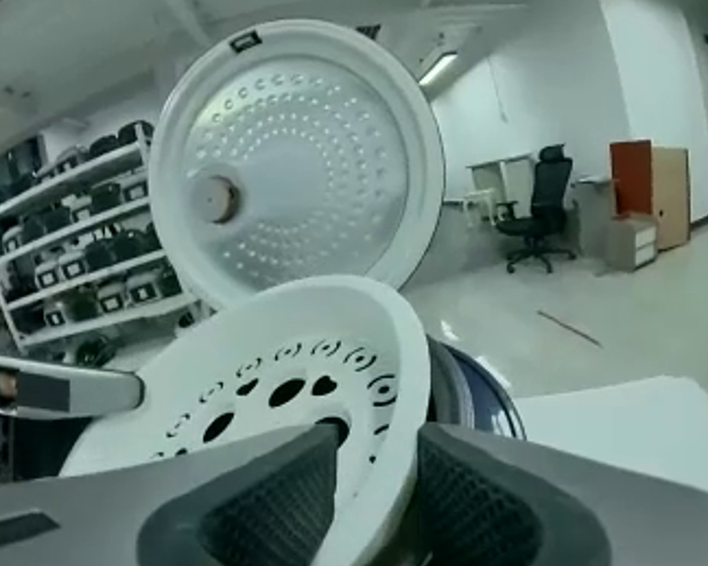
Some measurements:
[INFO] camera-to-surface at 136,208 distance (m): 2.38
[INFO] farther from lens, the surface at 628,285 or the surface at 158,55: surface at 158,55
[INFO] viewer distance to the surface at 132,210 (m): 2.40
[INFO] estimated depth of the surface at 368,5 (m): 2.42
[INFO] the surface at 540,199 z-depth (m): 2.69
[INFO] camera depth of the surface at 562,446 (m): 0.32
